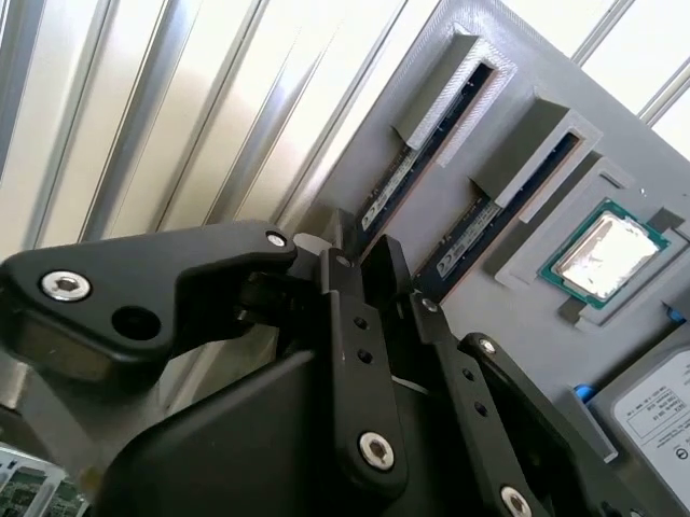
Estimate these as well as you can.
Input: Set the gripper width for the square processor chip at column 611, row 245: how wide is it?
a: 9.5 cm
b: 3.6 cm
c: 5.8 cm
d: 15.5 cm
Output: b
